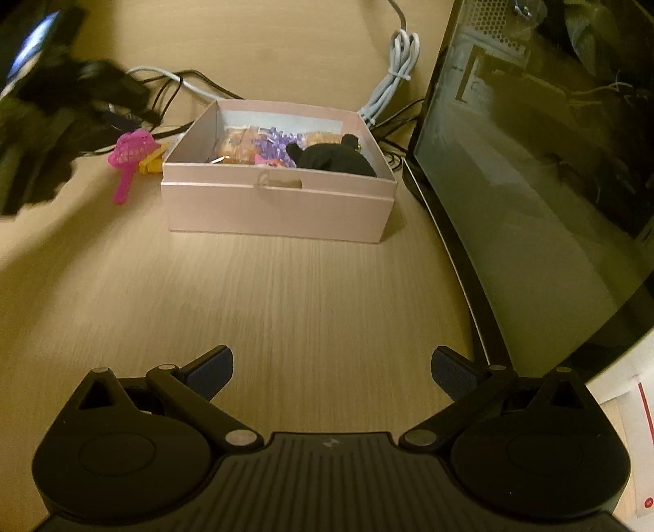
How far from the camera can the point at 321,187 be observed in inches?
9.55

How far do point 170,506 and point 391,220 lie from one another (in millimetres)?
323

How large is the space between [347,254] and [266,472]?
0.237m

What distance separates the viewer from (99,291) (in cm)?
19.4

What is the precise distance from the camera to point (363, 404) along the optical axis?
0.596 feet

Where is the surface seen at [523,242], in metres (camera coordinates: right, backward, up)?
(0.131, -0.179, 0.022)

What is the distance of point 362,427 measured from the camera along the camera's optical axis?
0.562ft

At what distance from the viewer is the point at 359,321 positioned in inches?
8.95

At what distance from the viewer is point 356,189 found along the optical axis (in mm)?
248

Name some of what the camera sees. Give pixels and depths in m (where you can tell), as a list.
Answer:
- table (327, 287): 0.244 m
- pink box (278, 205): 0.249 m
- dark glass panel (531, 164)

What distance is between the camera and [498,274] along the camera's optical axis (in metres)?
0.202

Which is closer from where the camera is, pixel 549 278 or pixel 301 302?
pixel 549 278

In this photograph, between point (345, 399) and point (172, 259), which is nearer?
point (345, 399)

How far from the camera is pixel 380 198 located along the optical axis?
0.255 m

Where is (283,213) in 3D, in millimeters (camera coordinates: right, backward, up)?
(-41, -255, 53)

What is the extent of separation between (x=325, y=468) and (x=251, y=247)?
0.748 feet

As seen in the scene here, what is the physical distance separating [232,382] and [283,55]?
421 mm

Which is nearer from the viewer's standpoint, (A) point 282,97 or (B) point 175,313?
(B) point 175,313
